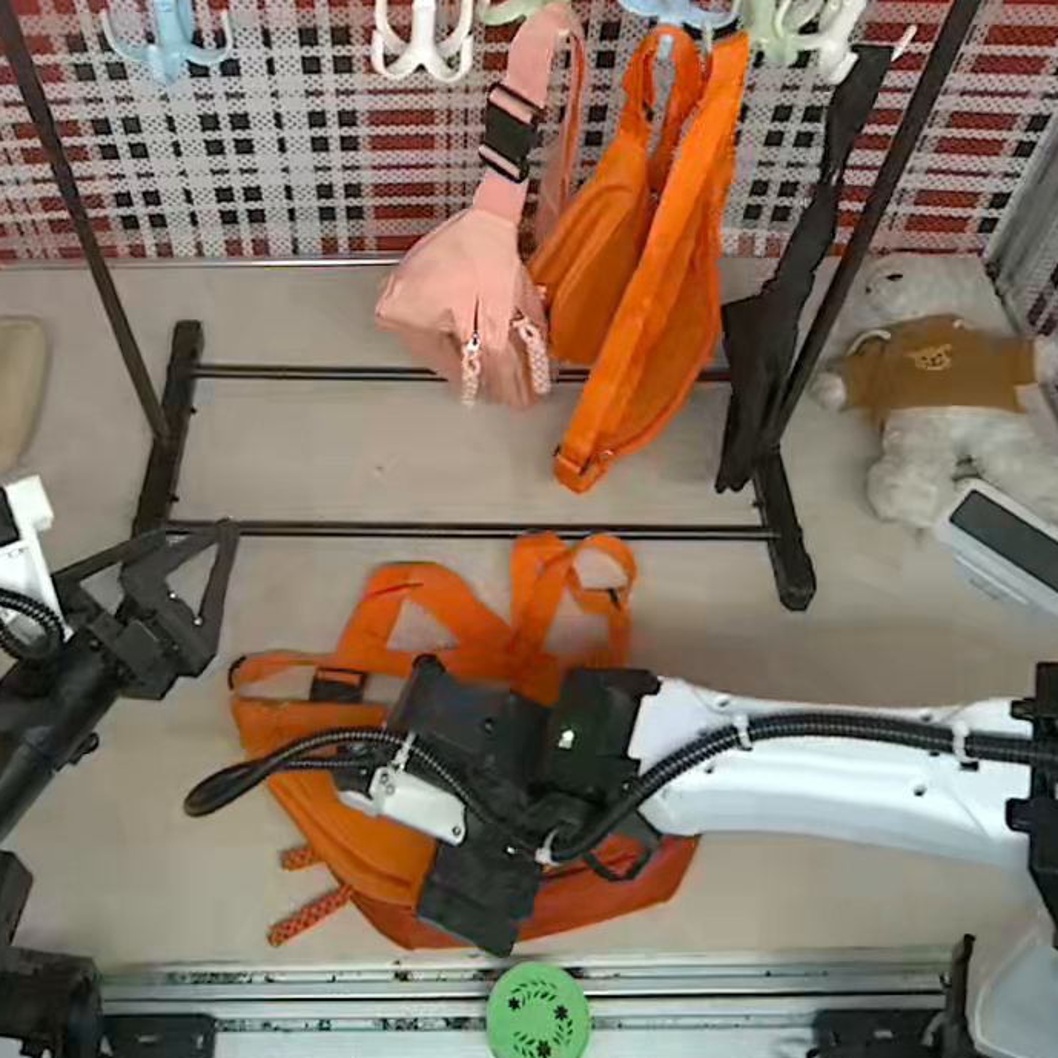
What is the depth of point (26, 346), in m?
1.124
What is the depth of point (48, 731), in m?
0.591
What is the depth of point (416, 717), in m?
0.616
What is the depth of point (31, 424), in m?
1.088
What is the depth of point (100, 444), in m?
1.077
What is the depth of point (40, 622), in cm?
59.1
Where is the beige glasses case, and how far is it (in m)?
(0, 386), 1.089 m
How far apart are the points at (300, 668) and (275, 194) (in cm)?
53.7
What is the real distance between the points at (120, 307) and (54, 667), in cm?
38.9
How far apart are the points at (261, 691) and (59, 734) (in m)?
0.341
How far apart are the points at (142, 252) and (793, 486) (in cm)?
74.6
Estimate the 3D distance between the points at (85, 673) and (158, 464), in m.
0.465
